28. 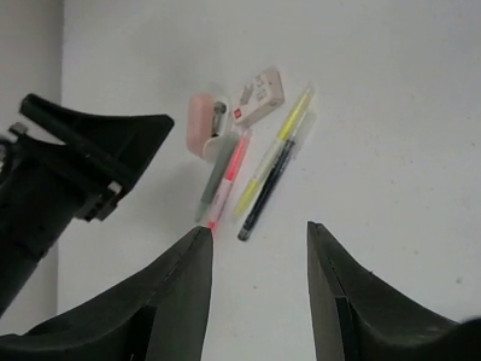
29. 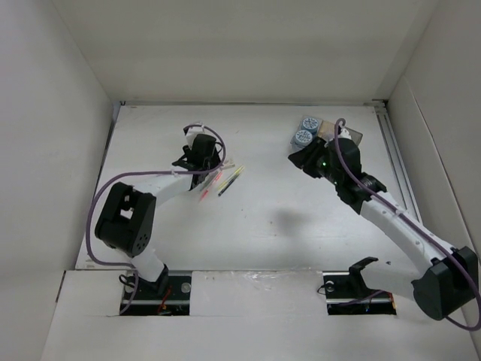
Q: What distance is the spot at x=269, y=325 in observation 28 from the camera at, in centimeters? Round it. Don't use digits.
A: Forty-three centimetres.
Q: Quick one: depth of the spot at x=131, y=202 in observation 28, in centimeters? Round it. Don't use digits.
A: Sixty-two centimetres.
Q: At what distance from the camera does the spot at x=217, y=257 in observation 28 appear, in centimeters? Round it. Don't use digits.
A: Forty-nine centimetres.
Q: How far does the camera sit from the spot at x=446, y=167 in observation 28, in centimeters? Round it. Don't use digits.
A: Thirty-one centimetres.
